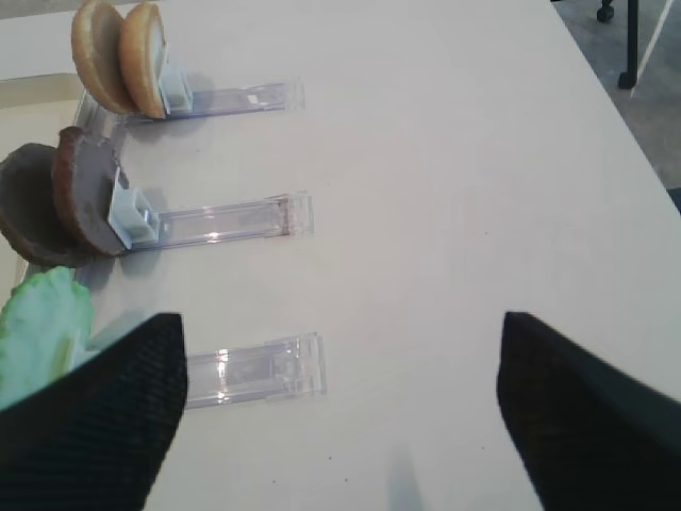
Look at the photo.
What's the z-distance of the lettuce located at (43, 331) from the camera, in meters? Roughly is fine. 0.28 m
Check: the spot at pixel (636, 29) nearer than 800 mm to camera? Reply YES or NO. NO
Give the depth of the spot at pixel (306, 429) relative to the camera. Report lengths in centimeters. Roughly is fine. 31 cm
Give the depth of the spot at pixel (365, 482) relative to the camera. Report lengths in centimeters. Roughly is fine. 29 cm
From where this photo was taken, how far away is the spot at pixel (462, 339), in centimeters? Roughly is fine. 34 cm
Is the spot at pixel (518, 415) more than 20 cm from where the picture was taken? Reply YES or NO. NO
